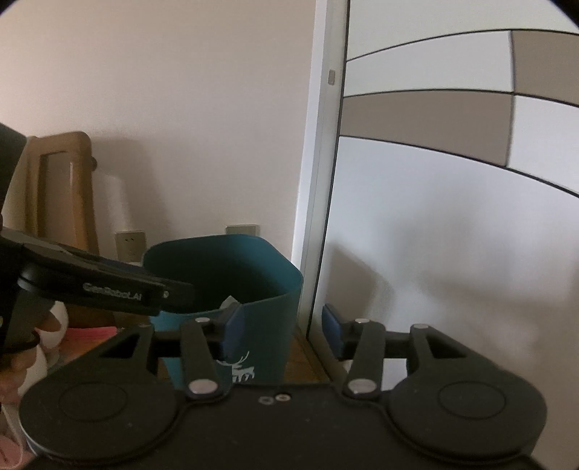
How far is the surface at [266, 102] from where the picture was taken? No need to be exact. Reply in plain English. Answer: Looks like 57 centimeters.
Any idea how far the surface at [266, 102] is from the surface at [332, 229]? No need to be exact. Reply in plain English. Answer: It comes to 35 centimeters.
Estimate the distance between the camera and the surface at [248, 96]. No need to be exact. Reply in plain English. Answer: Its depth is about 55 centimeters.
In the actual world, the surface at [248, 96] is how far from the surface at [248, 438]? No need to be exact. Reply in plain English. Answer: Just about 65 centimeters.
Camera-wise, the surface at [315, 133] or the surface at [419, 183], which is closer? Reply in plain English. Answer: The surface at [419, 183] is closer to the camera.
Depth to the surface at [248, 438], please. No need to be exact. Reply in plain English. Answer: About 4 centimeters.
